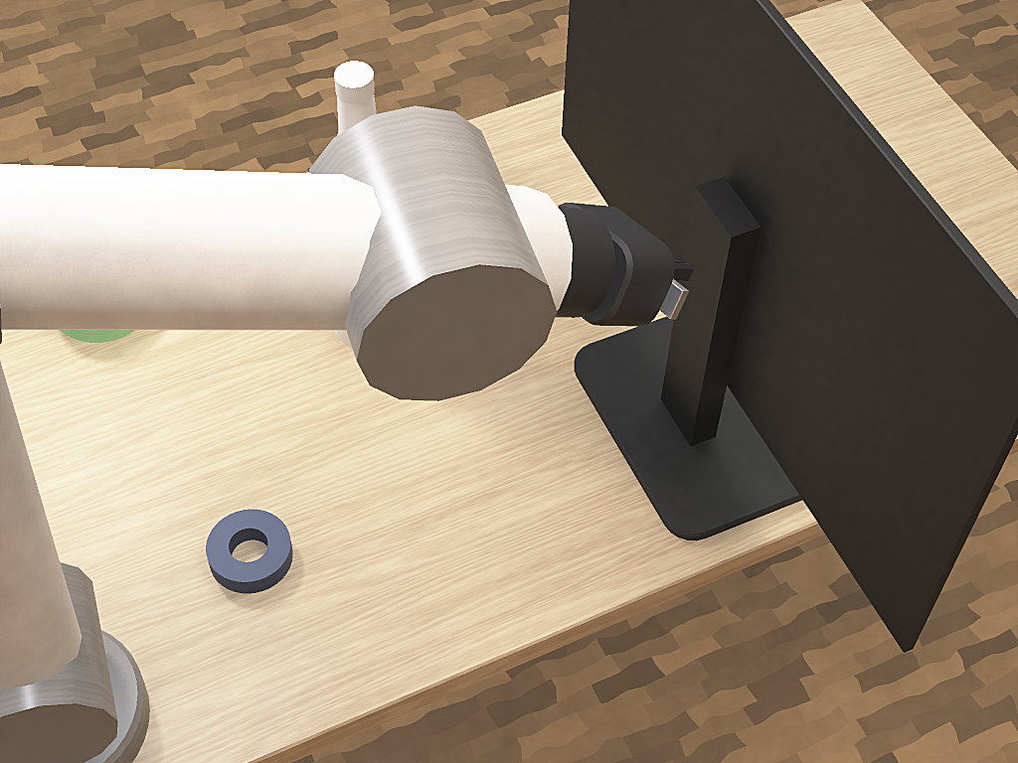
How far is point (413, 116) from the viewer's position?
0.83 m

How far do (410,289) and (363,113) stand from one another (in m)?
0.47

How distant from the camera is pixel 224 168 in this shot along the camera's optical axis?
2.53m

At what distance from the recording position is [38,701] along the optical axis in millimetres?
1052

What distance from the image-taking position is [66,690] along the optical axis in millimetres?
1066

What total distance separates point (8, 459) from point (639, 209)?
637 mm

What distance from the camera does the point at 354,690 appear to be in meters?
1.22

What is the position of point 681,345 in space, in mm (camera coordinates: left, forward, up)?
(-142, 1291, 30)

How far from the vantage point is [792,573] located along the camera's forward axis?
6.890 ft

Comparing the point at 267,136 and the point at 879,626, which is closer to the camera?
the point at 879,626

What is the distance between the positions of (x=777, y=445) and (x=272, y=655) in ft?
1.42

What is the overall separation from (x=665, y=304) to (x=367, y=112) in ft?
1.26

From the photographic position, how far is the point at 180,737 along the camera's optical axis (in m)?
1.19

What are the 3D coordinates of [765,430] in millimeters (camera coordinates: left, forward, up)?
(-206, 1255, -39)

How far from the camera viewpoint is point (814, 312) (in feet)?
3.63

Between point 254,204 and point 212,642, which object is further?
point 212,642

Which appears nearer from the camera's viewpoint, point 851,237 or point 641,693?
point 851,237
